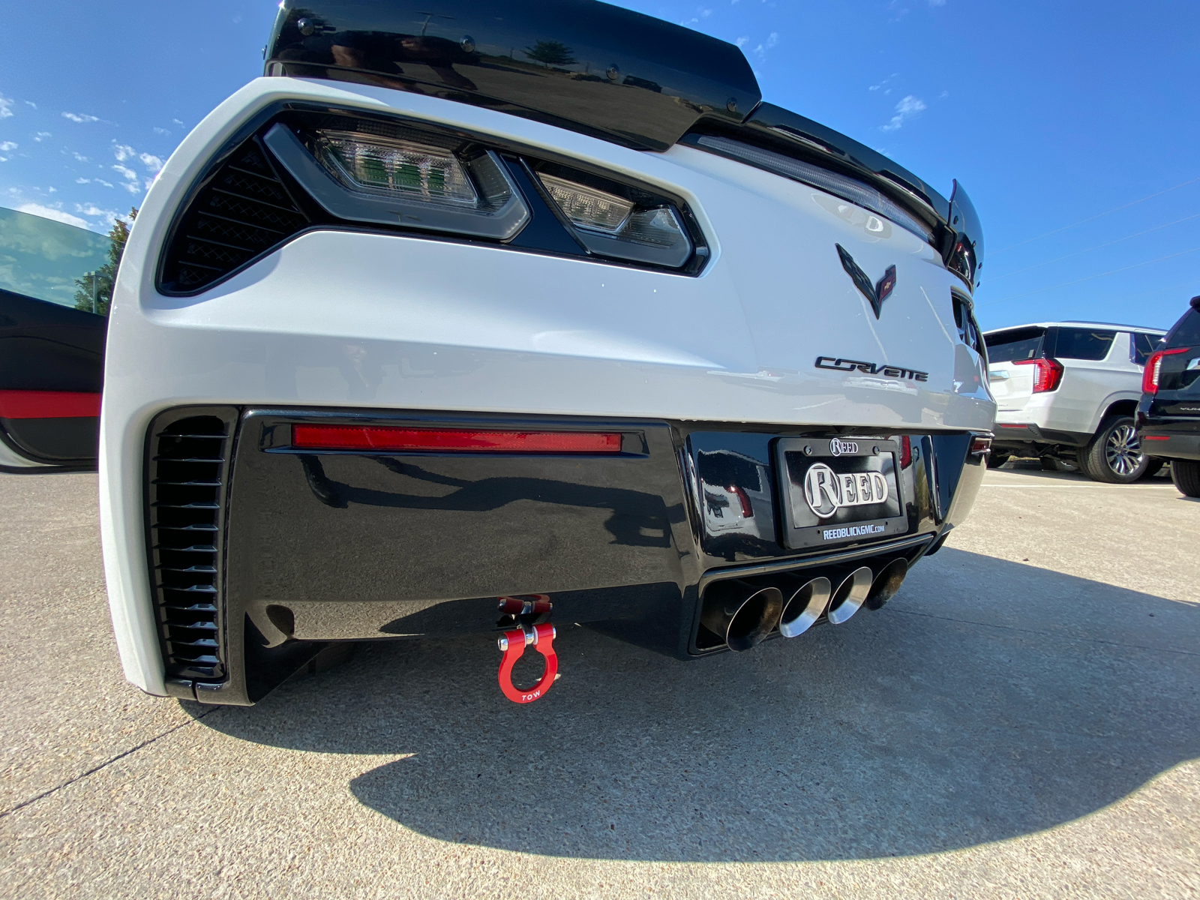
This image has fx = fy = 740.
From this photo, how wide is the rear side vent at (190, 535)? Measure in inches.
Roughly 4.0 inches.
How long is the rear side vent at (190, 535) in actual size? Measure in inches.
Somewhere around 14.3 inches.
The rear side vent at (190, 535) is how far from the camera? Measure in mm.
1008 millimeters from the camera.
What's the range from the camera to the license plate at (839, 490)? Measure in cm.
About 128.3 centimeters from the camera.
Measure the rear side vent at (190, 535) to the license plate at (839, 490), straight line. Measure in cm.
About 101.6 centimeters apart.
